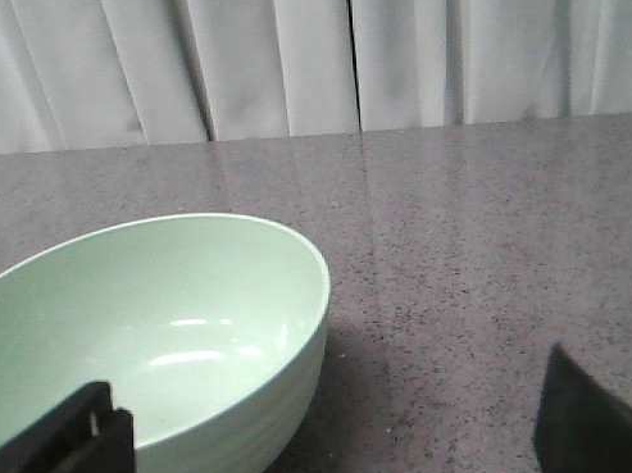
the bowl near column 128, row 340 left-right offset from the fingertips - left: 12.3cm
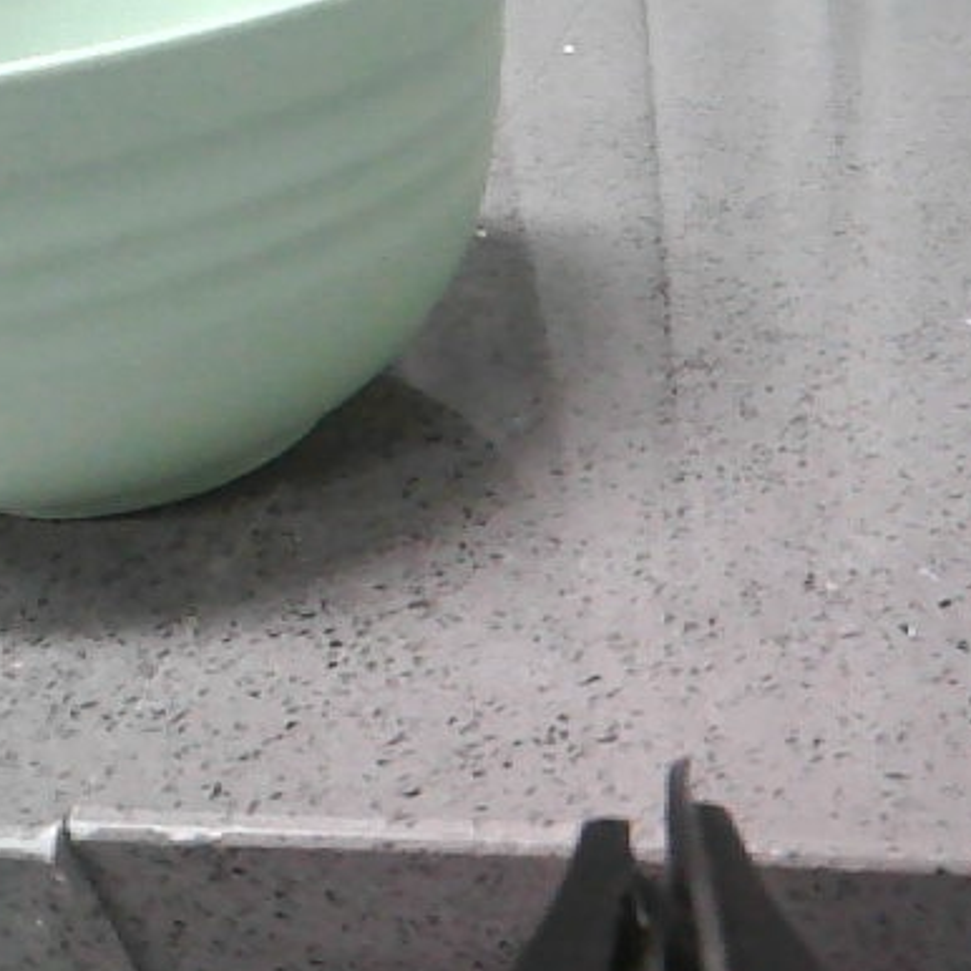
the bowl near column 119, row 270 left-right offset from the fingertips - left: 7.9cm
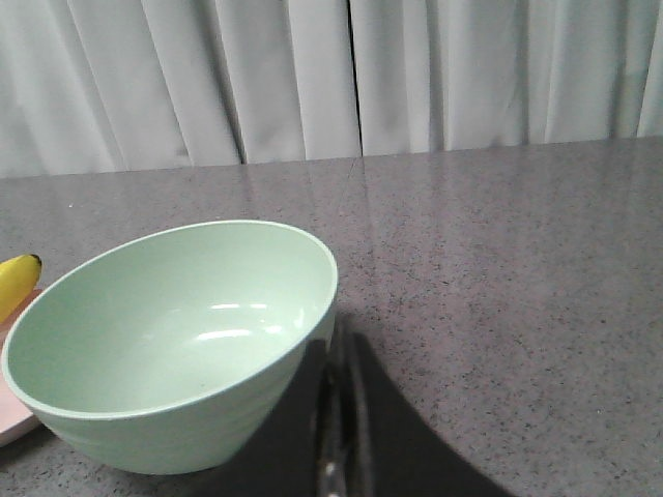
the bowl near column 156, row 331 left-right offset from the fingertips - left: 13.6cm
